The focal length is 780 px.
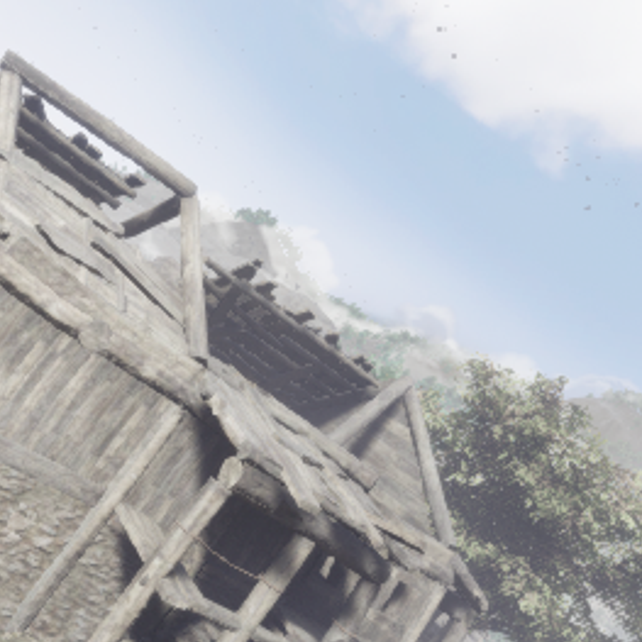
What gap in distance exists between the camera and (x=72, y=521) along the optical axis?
13.6 metres

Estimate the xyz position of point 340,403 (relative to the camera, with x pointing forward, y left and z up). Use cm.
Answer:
(2492, -39, -259)

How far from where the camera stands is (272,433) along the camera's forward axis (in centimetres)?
1417

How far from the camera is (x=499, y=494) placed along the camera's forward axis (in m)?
27.1

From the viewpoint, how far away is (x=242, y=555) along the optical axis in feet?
53.1

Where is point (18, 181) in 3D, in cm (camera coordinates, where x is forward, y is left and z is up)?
(1276, 524, 242)

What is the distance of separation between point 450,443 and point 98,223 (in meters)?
16.4

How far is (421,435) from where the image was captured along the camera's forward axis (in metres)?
22.4

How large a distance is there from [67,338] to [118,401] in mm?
1612

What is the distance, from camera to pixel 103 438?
13.6 m

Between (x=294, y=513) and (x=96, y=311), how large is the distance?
487cm

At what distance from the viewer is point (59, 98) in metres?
15.7

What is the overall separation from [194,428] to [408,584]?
775 centimetres

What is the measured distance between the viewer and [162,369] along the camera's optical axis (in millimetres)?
13790

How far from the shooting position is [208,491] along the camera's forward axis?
12588mm

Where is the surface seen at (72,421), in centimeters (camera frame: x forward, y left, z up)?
(1308, 439, -176)

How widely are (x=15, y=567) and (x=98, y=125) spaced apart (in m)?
9.23
